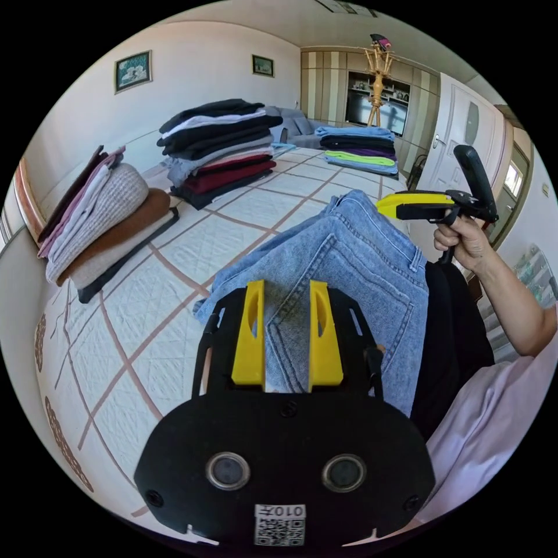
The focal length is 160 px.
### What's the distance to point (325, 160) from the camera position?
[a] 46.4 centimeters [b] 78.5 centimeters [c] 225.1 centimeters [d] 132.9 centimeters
[b]

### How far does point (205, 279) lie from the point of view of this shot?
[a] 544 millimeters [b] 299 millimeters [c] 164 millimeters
[b]

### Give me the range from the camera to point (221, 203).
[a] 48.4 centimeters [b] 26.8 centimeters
[a]

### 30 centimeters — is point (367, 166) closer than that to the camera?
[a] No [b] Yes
[a]

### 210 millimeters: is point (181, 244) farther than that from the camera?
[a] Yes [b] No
[a]

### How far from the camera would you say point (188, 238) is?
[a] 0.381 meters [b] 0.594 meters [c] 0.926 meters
[a]

